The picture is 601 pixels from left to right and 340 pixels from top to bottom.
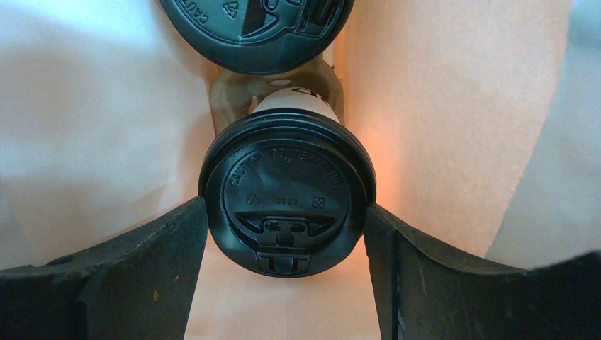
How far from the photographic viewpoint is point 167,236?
0.102 meters

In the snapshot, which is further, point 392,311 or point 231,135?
point 231,135

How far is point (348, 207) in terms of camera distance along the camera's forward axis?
0.454 feet

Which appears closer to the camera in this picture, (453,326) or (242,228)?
(453,326)

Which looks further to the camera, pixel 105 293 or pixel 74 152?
pixel 74 152

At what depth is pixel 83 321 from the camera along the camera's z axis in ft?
0.209

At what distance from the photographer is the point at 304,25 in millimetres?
148

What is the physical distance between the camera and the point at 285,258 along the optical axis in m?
0.152

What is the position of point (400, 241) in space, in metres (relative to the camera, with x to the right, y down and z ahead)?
(0.032, 0.023, 0.093)

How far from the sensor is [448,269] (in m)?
0.064

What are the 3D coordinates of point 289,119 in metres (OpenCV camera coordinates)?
(-0.003, -0.021, 0.130)

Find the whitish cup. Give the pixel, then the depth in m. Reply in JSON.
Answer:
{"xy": [286, 188], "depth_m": 0.136}

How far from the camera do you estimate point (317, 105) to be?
16.6 cm

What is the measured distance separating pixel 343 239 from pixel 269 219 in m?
0.036

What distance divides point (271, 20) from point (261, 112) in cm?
4.9

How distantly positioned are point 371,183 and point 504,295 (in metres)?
0.090

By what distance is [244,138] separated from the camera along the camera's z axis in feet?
0.432
